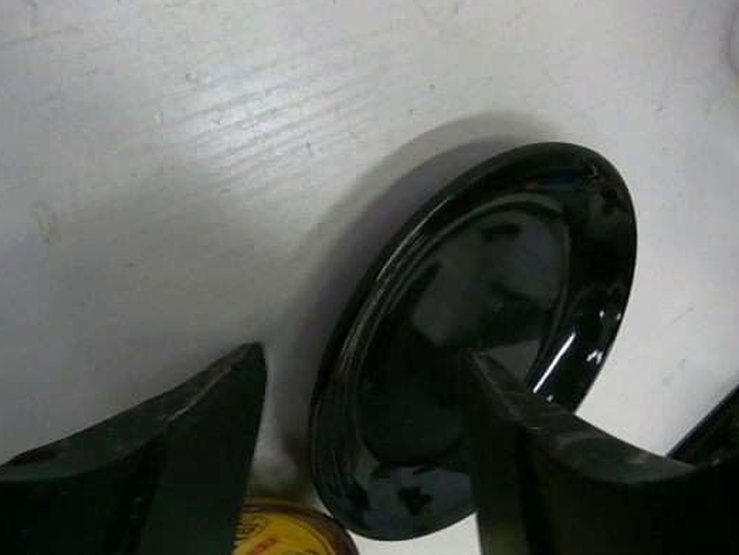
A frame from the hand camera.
Which is at a greater distance from the camera, the point at (183, 490) or the point at (580, 538)?
The point at (183, 490).
The point at (597, 276) from the point at (515, 463), distance?
14.9cm.
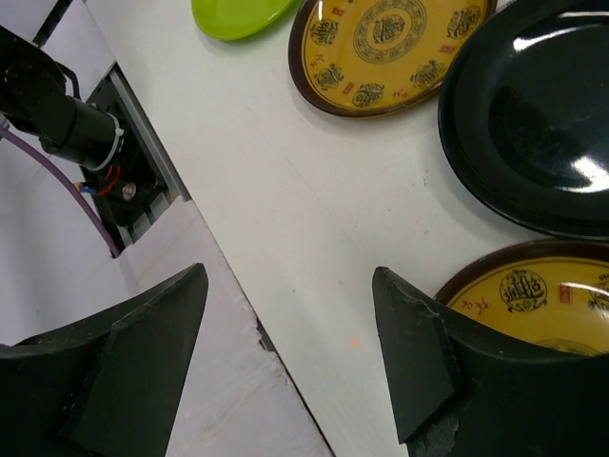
Which is at a greater distance from the camera, the point at (414, 301) or the point at (561, 26)?
The point at (561, 26).
The point at (573, 60) from the point at (561, 26), distance?
2.1cm.
